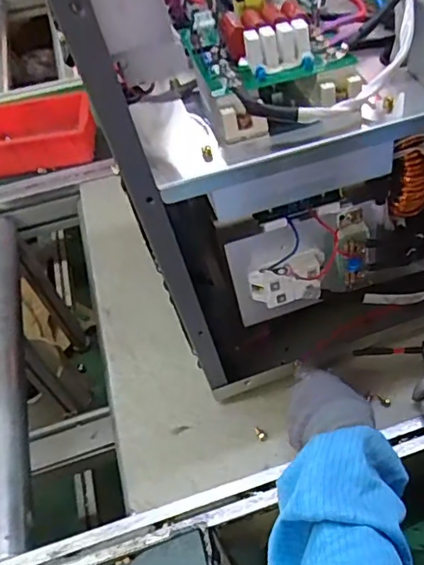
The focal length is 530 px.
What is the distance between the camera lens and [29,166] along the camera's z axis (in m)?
0.98

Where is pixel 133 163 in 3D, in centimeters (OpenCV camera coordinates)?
(-4.7, -7.6, 40.0)

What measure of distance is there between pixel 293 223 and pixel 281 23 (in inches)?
6.77

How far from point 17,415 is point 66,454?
0.729ft

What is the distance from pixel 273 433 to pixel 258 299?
148mm

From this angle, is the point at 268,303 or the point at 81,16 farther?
the point at 268,303

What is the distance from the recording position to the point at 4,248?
0.90 metres

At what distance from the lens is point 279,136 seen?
43.0cm

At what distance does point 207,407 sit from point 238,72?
0.34 metres

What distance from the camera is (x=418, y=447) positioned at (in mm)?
505

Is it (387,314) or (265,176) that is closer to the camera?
(265,176)

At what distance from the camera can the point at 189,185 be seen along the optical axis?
0.42 metres

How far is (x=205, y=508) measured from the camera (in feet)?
1.70

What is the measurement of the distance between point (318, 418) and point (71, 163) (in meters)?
0.66

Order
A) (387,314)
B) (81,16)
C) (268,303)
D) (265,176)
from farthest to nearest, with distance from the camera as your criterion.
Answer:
(387,314) > (268,303) > (265,176) > (81,16)

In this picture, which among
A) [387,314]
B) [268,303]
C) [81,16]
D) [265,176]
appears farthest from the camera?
[387,314]

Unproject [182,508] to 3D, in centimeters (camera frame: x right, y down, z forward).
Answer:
(-2.8, 23.5, 52.5)

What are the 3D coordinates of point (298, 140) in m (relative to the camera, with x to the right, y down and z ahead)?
(0.073, -0.105, 0.428)

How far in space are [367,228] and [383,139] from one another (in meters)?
0.12

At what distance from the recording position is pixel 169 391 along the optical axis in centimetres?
63.0

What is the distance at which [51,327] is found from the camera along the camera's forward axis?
1677 mm

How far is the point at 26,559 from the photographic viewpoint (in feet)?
1.70

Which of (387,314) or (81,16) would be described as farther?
(387,314)
